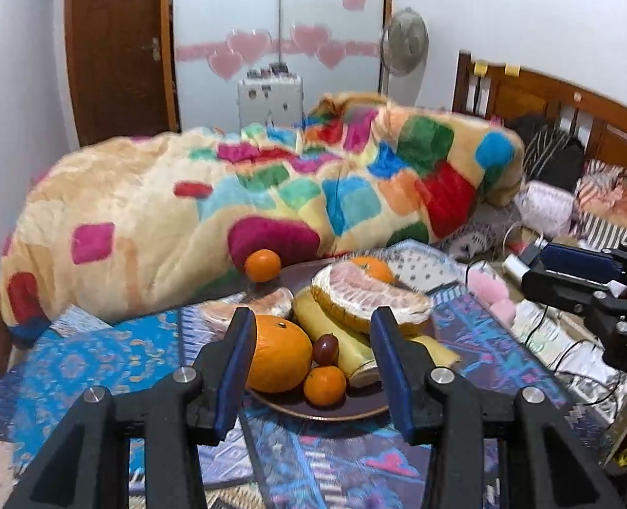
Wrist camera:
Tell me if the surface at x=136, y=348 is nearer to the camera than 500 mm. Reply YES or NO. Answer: YES
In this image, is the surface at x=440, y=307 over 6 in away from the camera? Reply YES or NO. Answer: YES
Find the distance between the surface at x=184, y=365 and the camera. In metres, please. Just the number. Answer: 0.269
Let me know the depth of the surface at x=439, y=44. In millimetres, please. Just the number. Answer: 1458
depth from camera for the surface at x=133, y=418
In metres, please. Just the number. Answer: 0.064
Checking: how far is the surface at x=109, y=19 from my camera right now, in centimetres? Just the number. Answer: 151.5
